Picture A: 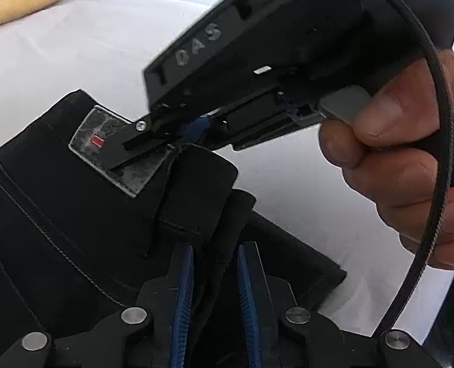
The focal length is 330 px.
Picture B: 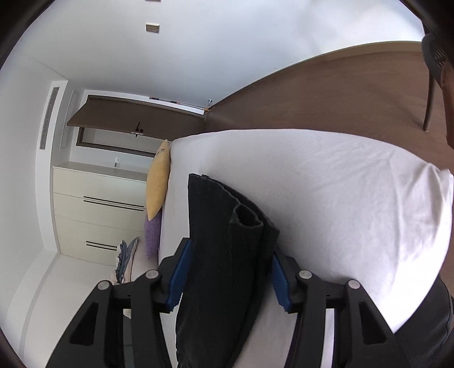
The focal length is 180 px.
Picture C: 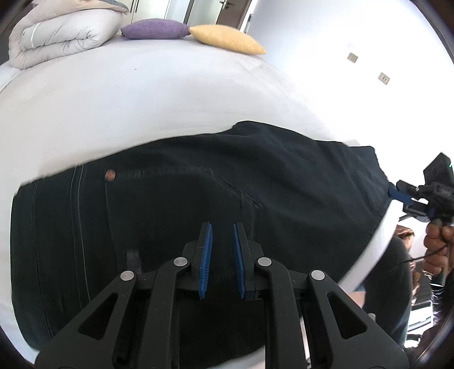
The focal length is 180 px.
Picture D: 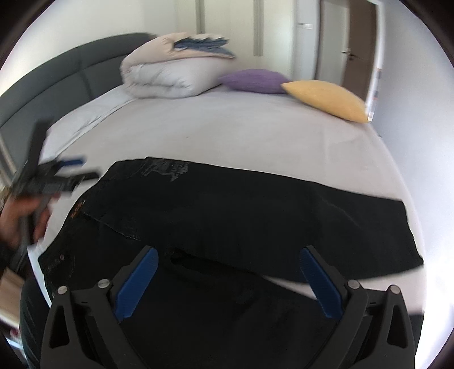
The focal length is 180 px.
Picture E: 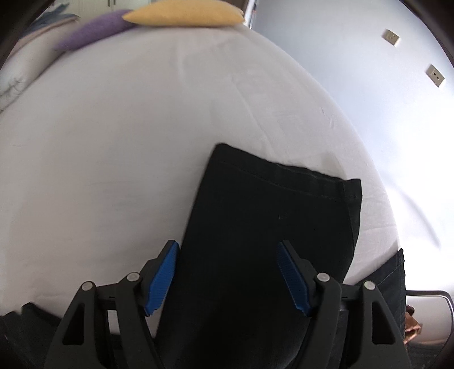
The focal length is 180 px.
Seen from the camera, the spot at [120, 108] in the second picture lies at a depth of 231.6 cm.
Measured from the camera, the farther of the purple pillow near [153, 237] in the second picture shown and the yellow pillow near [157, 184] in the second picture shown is the purple pillow.
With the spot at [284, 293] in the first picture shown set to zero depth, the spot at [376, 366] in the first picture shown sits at -2.7 cm.
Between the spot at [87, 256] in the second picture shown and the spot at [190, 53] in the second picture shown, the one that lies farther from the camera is the spot at [87, 256] in the second picture shown.
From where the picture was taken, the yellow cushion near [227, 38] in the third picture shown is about 71.1 cm away.
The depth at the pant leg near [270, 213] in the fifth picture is 17.6 cm.
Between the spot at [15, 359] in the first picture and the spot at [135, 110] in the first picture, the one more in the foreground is the spot at [15, 359] in the first picture.
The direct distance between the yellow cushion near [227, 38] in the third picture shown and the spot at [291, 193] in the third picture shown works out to 94.2 cm.
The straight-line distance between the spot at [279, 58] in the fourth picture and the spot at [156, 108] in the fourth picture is 237.7 cm.
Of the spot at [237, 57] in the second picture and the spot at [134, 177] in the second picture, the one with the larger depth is the spot at [134, 177] in the second picture.
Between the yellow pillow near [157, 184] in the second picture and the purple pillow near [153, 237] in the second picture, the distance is 50.1 cm.
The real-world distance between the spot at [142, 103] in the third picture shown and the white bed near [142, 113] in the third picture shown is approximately 4.0 cm.
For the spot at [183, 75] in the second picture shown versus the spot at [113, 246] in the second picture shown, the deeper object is the spot at [113, 246] in the second picture shown.
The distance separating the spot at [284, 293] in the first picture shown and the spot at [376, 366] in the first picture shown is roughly 3.5 cm.
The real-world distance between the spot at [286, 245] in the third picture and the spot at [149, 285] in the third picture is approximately 15.1 cm.
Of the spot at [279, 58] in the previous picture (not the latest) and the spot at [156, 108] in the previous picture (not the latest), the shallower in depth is the spot at [156, 108] in the previous picture (not the latest).
